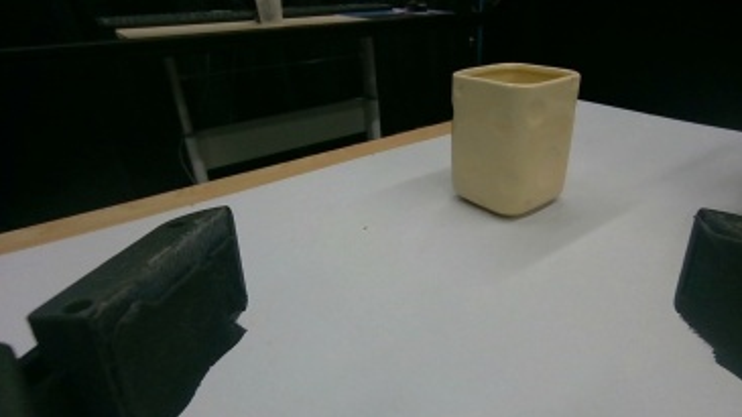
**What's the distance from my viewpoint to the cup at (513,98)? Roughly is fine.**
Roughly 32 centimetres

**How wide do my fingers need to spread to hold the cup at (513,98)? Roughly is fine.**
Roughly 10 centimetres

